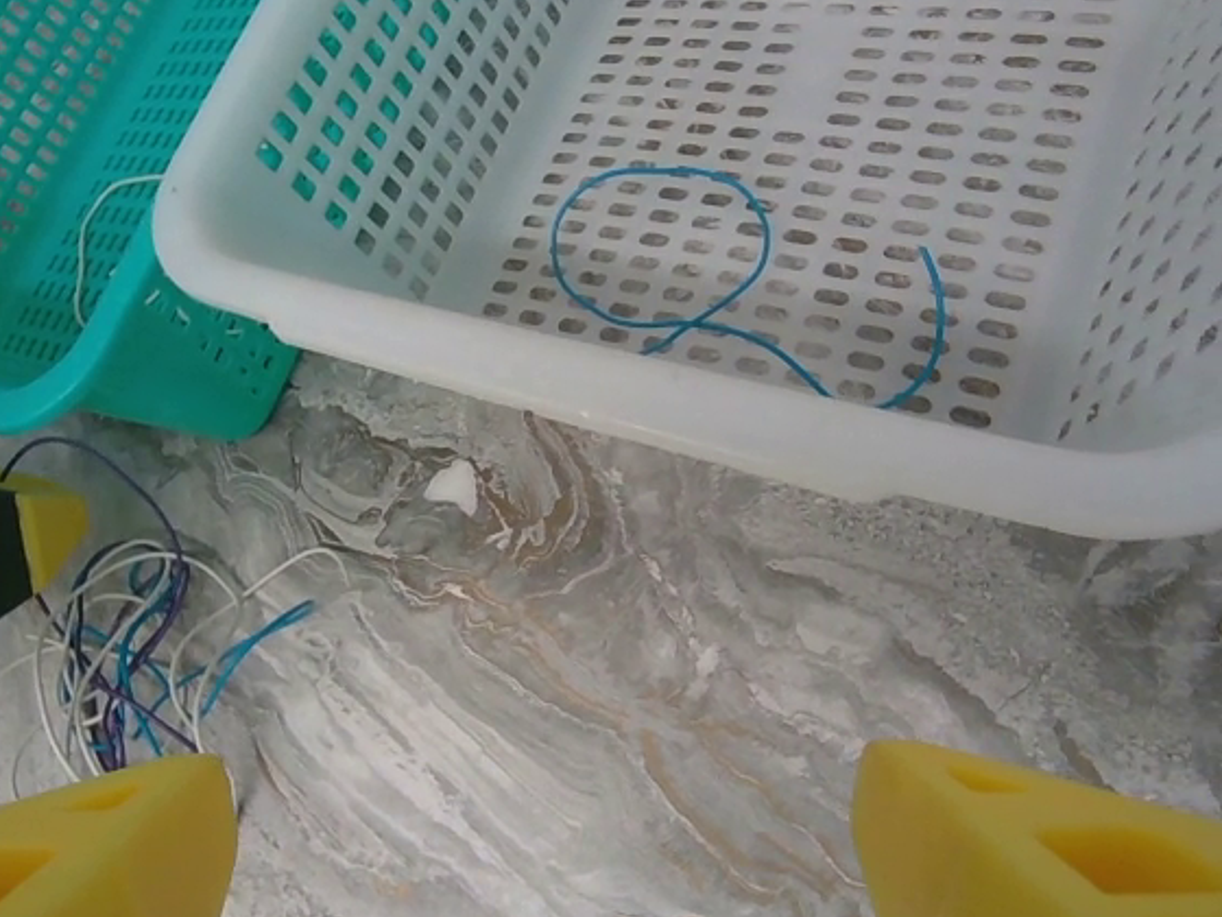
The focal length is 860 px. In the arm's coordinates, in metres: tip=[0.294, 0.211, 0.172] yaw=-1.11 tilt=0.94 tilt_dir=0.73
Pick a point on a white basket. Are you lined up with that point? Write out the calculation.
White basket: at (485, 348)
Spot straight below the gripper: (749, 836)
Gap right in the image ≈ -0.026 m
Gap up in the image ≈ 0.091 m
Image right, in the arm's axes = (cos(yaw), sin(yaw)) = (cos(-1.11), sin(-1.11)) = (0.445, -0.896)
Image up, in the arm's axes = (-sin(yaw), cos(yaw)) = (0.896, 0.445)
Move = gap right * image right + gap up * image up = -0.026 * (0.445, -0.896) + 0.091 * (0.896, 0.445) = (0.070, 0.064) m
Target = tip + move = (0.294, 0.211) + (0.070, 0.064) = (0.364, 0.275) m
Length of the move = sqrt(0.070^2 + 0.064^2) = 0.095 m
Lined up (within 0.02 m)? 0.095 >= 0.02, so no
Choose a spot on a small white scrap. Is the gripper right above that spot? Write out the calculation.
Small white scrap: at (454, 485)
Spot straight below the gripper: (749, 836)
Gap right in the image ≈ -0.086 m
Gap up in the image ≈ 0.115 m
Image right, in the arm's axes = (cos(yaw), sin(yaw)) = (cos(-1.11), sin(-1.11)) = (0.445, -0.896)
Image up, in the arm's axes = (-sin(yaw), cos(yaw)) = (0.896, 0.445)
Move = gap right * image right + gap up * image up = -0.086 * (0.445, -0.896) + 0.115 * (0.896, 0.445) = (0.065, 0.128) m
Target = tip + move = (0.294, 0.211) + (0.065, 0.128) = (0.359, 0.339) m
Length of the move = sqrt(0.065^2 + 0.128^2) = 0.144 m
Lined up (within 0.02 m)? 0.144 >= 0.02, so no
